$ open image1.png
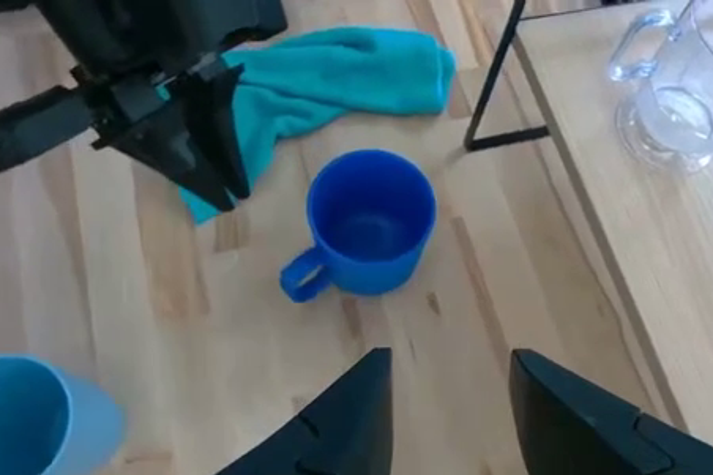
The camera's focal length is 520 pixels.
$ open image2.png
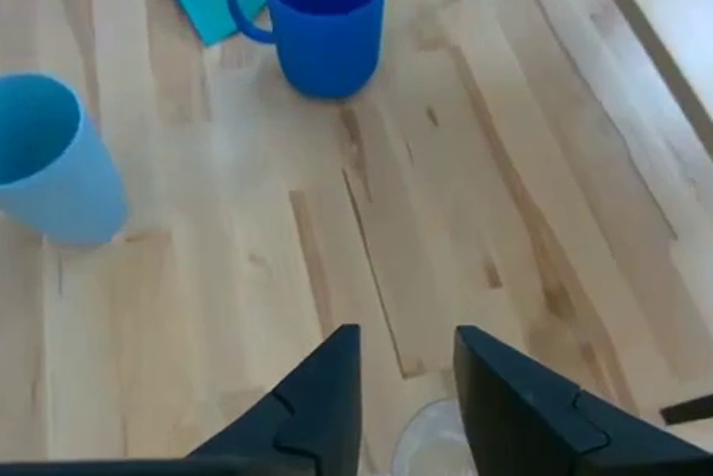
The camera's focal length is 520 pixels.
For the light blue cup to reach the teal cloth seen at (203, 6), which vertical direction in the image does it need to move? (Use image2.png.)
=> up
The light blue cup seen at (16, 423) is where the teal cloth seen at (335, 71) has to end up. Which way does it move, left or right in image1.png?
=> left
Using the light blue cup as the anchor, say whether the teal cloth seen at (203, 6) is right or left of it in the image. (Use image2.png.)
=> right
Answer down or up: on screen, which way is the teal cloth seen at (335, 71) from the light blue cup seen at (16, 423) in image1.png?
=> up
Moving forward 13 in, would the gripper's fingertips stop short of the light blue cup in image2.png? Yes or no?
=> no
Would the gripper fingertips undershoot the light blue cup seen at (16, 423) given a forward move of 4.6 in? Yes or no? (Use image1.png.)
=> yes
